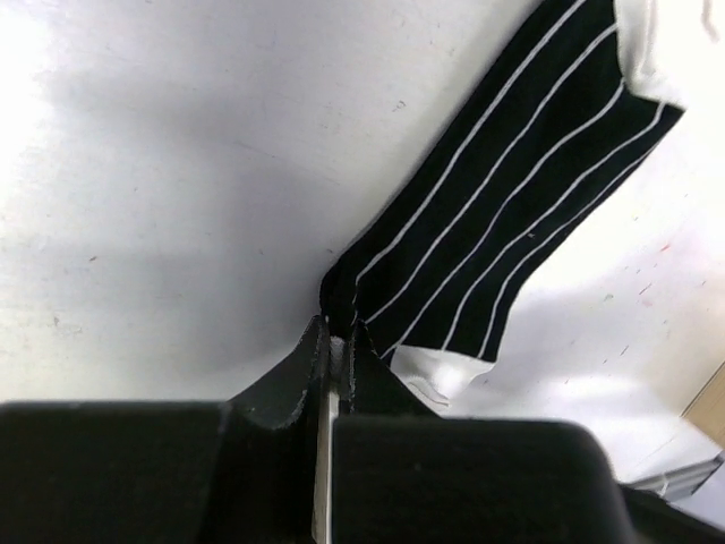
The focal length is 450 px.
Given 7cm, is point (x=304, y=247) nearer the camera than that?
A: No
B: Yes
A: No
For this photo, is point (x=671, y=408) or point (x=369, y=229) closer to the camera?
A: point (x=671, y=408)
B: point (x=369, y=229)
B: point (x=369, y=229)
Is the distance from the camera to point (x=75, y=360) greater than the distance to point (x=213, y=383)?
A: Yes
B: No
B: No
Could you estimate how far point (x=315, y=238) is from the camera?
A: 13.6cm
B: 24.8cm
A: 13.6cm
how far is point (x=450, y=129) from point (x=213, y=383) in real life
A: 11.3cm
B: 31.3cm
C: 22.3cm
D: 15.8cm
A: 11.3cm
